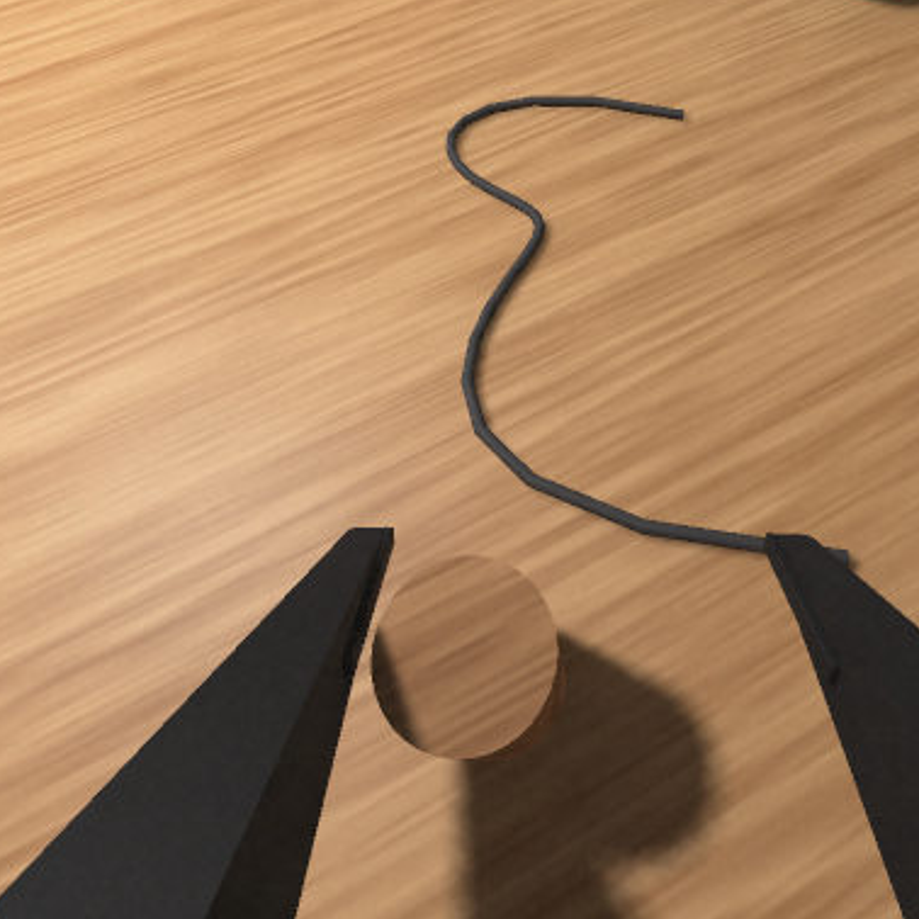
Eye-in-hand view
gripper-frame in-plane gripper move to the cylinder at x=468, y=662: left: 0.020 metres / down: 0.001 metres
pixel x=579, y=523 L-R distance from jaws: right: 0.002 metres
